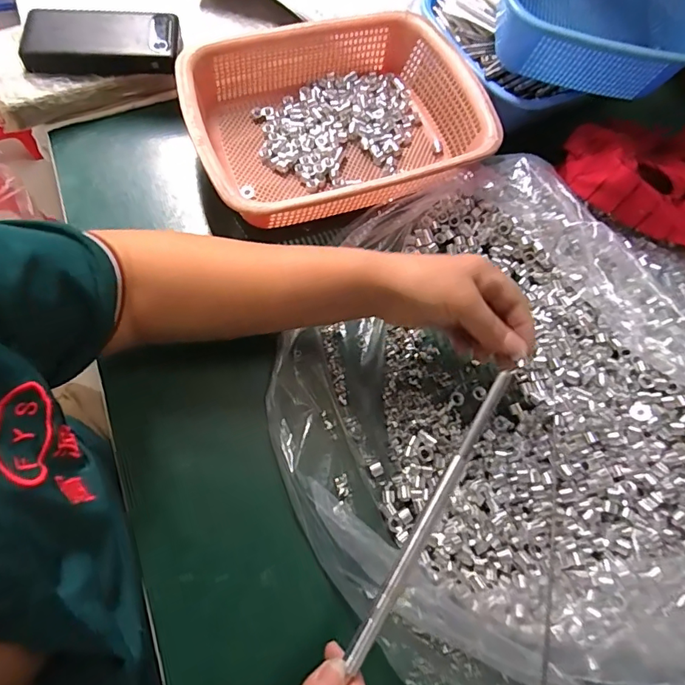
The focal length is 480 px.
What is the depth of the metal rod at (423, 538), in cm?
31.1
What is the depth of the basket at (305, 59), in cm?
49.8
